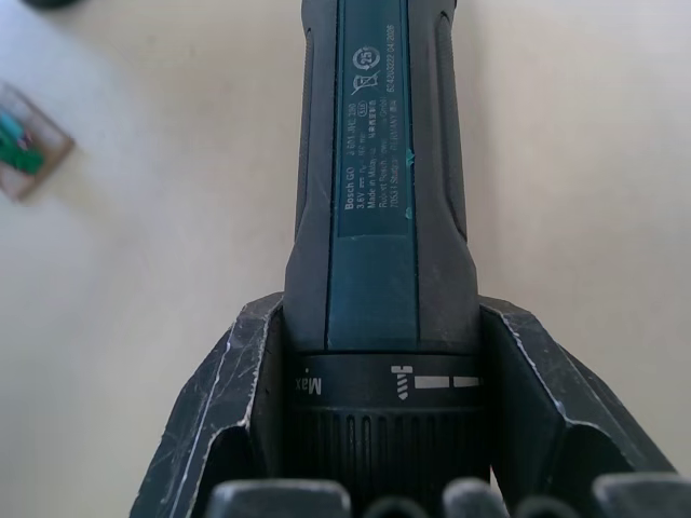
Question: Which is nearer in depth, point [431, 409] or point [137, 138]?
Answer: point [431, 409]

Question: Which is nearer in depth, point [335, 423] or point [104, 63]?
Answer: point [335, 423]

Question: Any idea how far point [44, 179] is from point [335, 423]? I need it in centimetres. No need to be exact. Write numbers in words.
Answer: fifteen centimetres

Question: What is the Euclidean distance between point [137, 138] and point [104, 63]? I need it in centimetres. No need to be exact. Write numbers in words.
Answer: four centimetres

